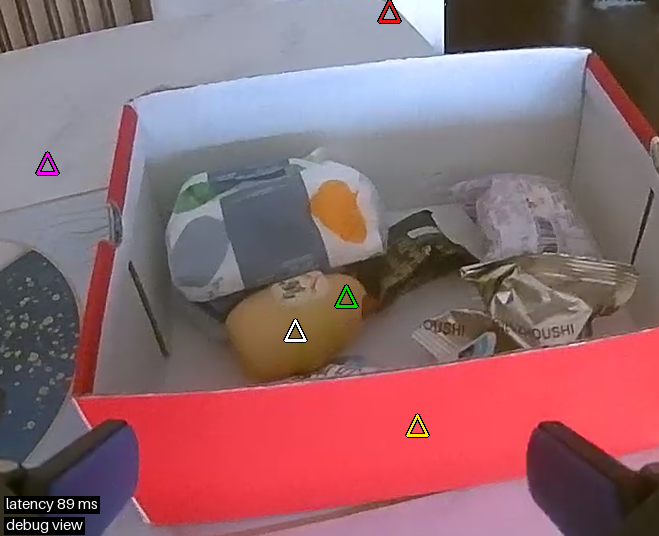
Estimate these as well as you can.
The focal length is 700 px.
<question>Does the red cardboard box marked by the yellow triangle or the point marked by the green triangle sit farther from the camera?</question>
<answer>point marked by the green triangle</answer>
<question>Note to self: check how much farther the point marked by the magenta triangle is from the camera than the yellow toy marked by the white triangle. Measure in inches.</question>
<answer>7.8</answer>
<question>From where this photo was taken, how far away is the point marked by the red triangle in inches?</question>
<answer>27.0</answer>
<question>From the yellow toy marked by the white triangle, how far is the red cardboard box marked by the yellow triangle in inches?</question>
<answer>3.8</answer>
